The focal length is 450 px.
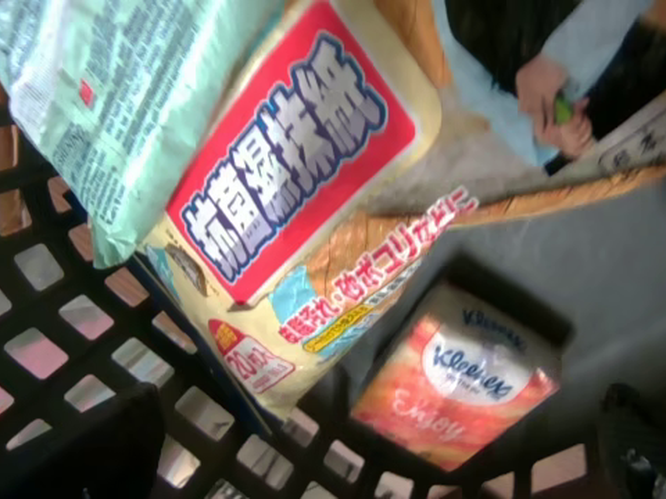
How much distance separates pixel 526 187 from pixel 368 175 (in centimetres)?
3.5

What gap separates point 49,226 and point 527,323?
0.205m

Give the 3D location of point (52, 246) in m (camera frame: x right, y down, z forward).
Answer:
(-0.123, -0.002, 0.209)

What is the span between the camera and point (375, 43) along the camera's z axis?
0.097 meters

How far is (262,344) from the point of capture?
0.505 ft

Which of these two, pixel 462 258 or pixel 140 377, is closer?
pixel 462 258

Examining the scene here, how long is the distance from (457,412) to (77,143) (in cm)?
14.9

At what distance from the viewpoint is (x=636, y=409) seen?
0.243 feet

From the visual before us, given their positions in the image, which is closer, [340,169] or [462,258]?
[340,169]

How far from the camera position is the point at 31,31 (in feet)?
0.401

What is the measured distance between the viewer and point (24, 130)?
0.453 feet

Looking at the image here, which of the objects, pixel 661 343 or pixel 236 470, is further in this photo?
pixel 236 470

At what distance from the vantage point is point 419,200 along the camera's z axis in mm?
96

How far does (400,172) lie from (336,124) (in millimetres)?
21

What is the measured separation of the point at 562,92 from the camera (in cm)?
8.0

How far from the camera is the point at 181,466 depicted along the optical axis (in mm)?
194

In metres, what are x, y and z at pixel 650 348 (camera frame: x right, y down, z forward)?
(0.110, 0.034, 0.145)
